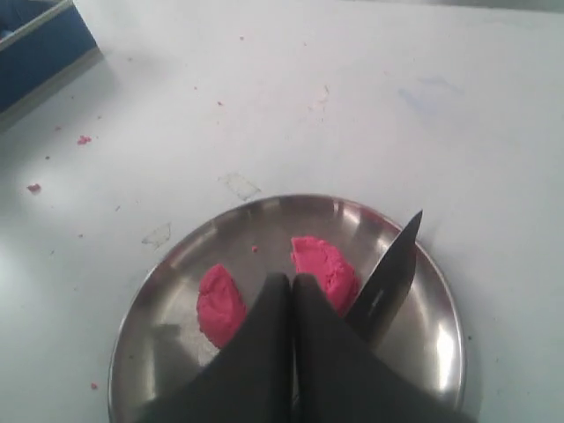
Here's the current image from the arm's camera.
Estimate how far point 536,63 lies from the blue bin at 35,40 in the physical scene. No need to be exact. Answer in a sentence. The 3D distance between the blue bin at 35,40 and point 536,63 comes to 26 inches.
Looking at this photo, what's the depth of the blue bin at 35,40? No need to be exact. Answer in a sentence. The z-distance from the camera to the blue bin at 35,40 is 26 inches.
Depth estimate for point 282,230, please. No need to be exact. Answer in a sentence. The scene depth at point 282,230 is 15 inches.
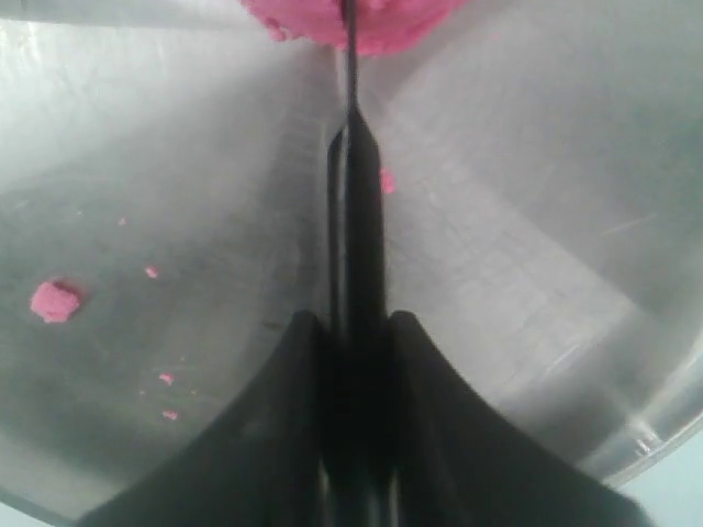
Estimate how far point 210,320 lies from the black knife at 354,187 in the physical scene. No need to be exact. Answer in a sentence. The 3D distance between the black knife at 354,187 and point 210,320 comes to 2 inches.
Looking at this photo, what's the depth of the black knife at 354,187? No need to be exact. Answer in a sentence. The z-distance from the camera to the black knife at 354,187 is 5 inches.
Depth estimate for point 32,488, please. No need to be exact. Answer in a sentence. The scene depth at point 32,488 is 5 inches.
